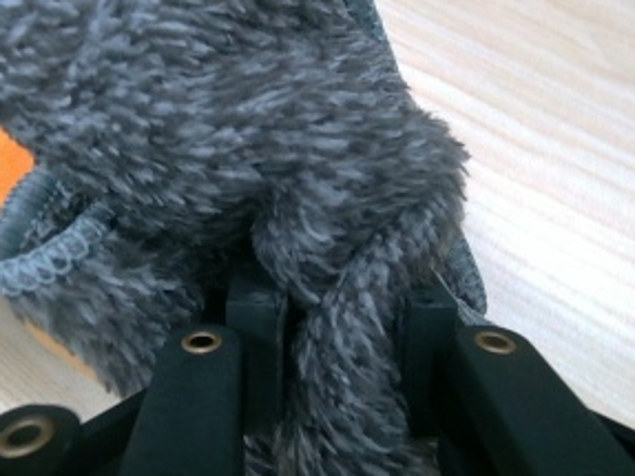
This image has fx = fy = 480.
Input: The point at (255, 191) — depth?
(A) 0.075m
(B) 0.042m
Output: (A) 0.075m
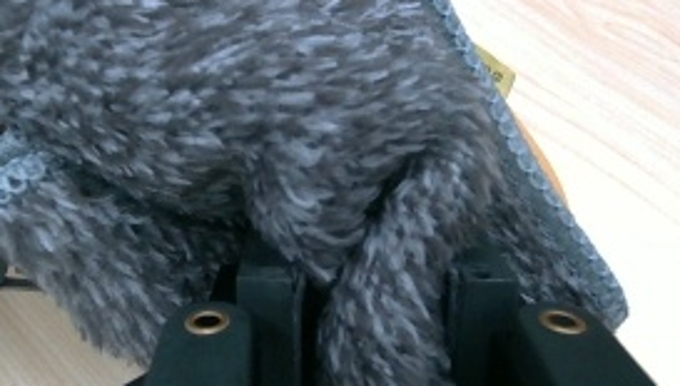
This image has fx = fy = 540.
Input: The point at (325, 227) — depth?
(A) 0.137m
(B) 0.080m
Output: (B) 0.080m
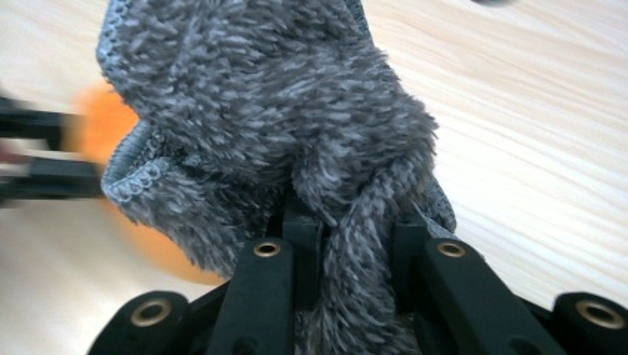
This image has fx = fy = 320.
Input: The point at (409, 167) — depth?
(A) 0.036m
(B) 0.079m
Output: (B) 0.079m
